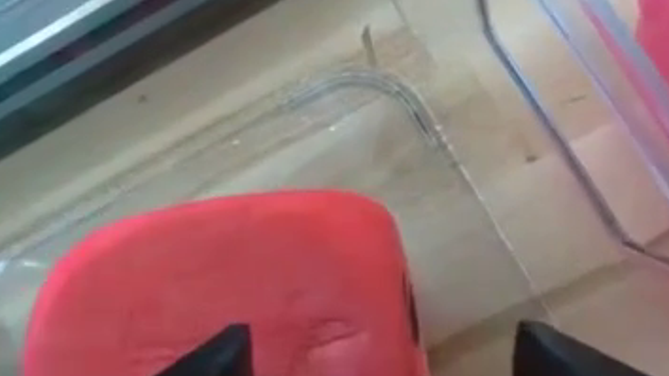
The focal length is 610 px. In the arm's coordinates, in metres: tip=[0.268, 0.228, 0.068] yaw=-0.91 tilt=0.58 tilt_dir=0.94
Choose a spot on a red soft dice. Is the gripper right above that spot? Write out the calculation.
Red soft dice: at (271, 348)
Going straight down, the gripper lands at: (389, 347)
Offset right in the image ≈ -0.022 m
Offset up in the image ≈ -0.001 m
Image right, in the arm's axes = (cos(yaw), sin(yaw)) = (cos(-0.91), sin(-0.91)) = (0.614, -0.790)
Image up, in the arm's axes = (-sin(yaw), cos(yaw)) = (0.790, 0.614)
Move = offset right × image right + offset up × image up = -0.022 × (0.614, -0.790) + (-0.001) × (0.790, 0.614) = (-0.014, 0.017) m
Goal = tip + move = (0.268, 0.228) + (-0.014, 0.017) = (0.254, 0.245) m
Distance to move = √((-0.014)² + 0.017²) = 0.022 m
Lined up (within 0.02 m)? 0.022 ≥ 0.02, so no
